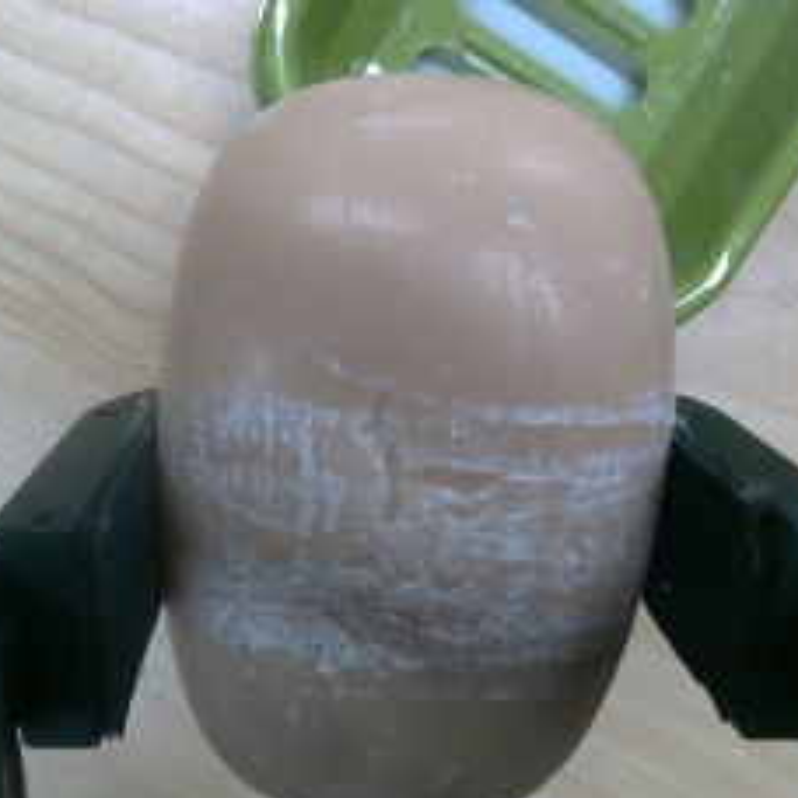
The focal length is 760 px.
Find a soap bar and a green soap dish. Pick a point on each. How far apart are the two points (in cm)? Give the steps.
Soap bar: pixel (418, 435), depth ≈ 7.0 cm
Green soap dish: pixel (736, 120), depth ≈ 13.5 cm
Offset across the image ≈ 8.3 cm
Depth offset = 13.5 - 7.0 = 6.5 cm
Total distance = √(offset across the image² + depth offset²) = √(8.3² + 6.5²) = 10.5 cm
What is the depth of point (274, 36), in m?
0.118
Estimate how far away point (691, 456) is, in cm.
8.2
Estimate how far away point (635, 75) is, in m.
0.141
